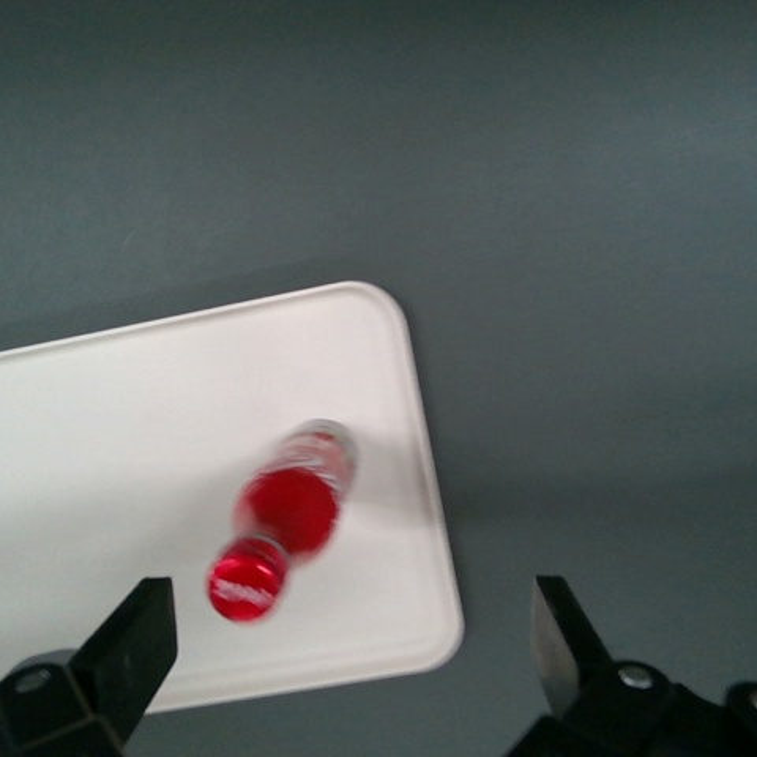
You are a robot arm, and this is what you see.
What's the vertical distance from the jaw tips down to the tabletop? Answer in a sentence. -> I'd estimate 9.8 in.
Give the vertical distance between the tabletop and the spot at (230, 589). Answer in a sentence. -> It's 7.7 in up.
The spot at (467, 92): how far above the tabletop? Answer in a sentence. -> Its height is 0.0 in.
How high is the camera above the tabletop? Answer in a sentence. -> It's 15.5 in up.
